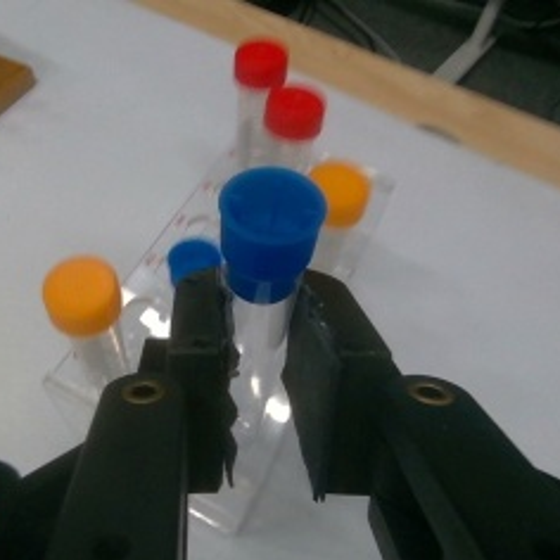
estimated width of the blue cap seen at (271, 198):
1.3 cm
approx. length of the blue cap seen at (271, 198):
2.1 cm
